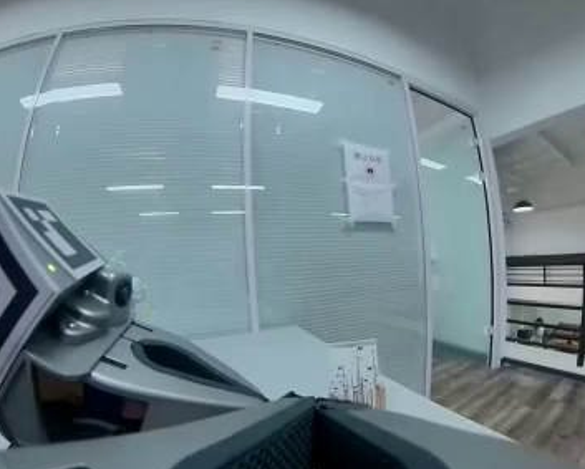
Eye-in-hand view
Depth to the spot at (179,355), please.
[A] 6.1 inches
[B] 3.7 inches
[A]
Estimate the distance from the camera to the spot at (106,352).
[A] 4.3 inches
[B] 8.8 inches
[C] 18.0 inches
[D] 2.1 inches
[A]
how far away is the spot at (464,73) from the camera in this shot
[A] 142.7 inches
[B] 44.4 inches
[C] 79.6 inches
[C]
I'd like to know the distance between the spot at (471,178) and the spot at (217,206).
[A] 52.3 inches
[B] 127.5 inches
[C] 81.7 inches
[C]
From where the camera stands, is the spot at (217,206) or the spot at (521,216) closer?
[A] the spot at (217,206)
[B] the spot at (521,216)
[A]
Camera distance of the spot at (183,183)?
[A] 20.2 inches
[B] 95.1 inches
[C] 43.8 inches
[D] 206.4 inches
[C]
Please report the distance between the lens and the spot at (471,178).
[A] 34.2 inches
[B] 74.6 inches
[B]
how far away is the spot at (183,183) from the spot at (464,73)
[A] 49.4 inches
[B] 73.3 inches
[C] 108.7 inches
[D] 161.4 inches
[C]
